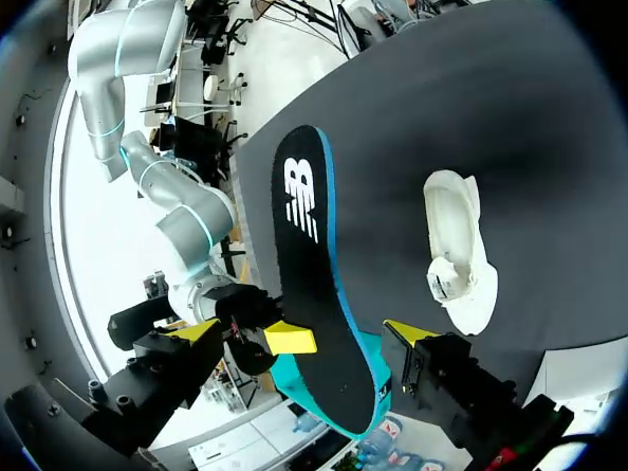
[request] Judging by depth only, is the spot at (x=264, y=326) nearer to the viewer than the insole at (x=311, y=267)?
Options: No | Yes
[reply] No
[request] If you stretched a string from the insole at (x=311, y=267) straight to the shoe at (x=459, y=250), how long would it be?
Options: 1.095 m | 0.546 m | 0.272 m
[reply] 0.272 m
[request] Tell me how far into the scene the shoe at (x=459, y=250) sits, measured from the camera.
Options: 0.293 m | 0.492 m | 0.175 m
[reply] 0.293 m
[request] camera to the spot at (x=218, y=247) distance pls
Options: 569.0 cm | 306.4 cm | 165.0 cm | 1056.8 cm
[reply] 306.4 cm
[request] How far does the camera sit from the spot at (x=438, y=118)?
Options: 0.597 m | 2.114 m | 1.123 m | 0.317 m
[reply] 0.317 m
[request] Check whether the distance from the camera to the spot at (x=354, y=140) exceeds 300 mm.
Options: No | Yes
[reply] Yes
